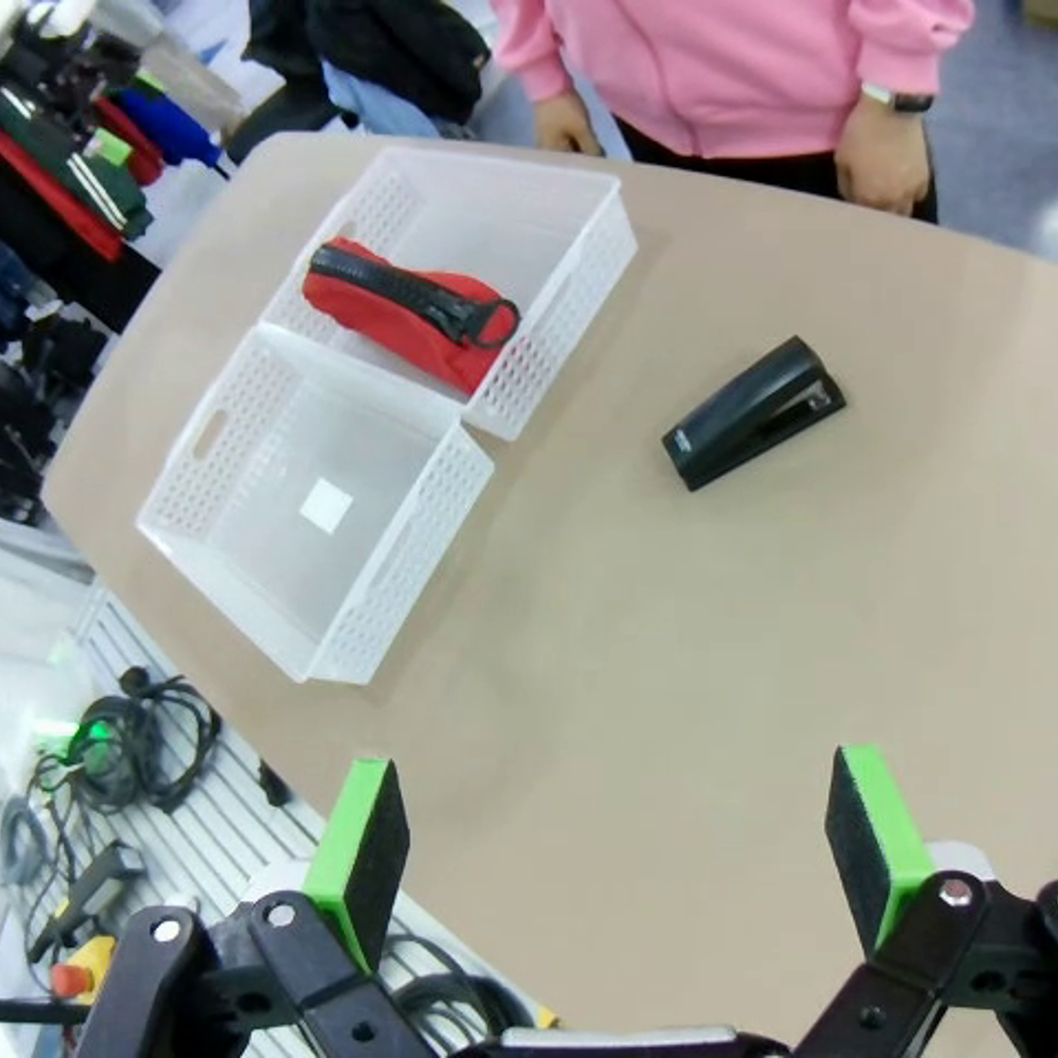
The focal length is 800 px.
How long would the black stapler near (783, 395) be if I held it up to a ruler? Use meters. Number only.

0.111

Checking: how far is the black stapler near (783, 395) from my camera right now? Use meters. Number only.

0.475

